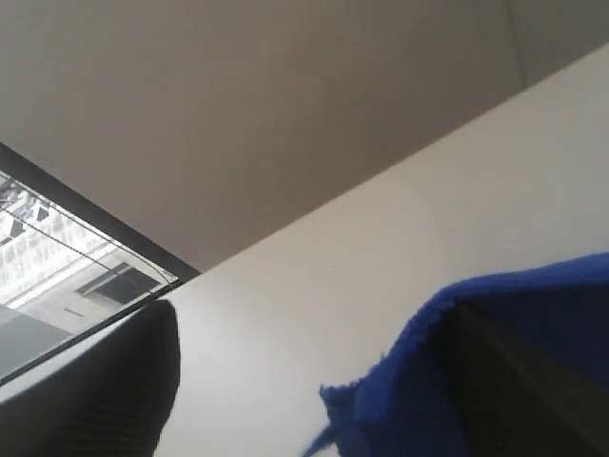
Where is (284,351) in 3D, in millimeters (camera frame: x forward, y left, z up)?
(357, 14, -110)

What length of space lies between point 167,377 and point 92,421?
0.035 metres

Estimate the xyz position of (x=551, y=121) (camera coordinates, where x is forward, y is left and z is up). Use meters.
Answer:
(0.357, -0.188, 0.065)

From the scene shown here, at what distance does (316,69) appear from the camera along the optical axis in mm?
679

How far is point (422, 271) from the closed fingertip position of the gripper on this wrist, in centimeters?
23.6

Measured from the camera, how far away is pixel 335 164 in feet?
2.681

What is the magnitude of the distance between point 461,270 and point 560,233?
0.066m

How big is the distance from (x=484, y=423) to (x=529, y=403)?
0.070 ft

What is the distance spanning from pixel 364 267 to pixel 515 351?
0.279 m

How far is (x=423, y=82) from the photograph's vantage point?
2.391 ft

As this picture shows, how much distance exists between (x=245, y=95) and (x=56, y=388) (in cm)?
64.3

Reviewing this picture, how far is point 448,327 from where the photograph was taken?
11.1 centimetres

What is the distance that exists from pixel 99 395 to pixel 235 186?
758 mm

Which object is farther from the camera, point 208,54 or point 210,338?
point 208,54

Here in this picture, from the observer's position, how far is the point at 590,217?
302 millimetres

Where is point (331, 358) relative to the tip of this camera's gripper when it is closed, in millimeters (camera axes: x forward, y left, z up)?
(216, -19, -76)

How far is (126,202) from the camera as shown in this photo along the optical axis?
83.0 centimetres

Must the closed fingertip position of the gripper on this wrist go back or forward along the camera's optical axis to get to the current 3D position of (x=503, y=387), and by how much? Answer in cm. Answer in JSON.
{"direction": "back", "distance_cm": 3.4}

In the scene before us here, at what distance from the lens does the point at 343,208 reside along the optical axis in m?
0.413

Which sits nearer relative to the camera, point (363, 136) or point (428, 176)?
point (428, 176)

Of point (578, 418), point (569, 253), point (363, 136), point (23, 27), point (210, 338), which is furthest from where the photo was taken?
point (363, 136)

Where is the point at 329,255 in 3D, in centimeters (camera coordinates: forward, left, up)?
(39.0, -2.2, -4.0)

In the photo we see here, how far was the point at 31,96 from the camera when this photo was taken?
62.8 centimetres

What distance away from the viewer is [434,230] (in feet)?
1.160

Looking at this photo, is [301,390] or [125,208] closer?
[301,390]

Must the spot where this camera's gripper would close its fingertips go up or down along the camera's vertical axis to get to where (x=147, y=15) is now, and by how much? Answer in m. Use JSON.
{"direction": "up", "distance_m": 0.266}

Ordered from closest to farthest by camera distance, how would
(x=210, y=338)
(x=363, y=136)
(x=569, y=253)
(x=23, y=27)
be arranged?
(x=569, y=253)
(x=210, y=338)
(x=23, y=27)
(x=363, y=136)
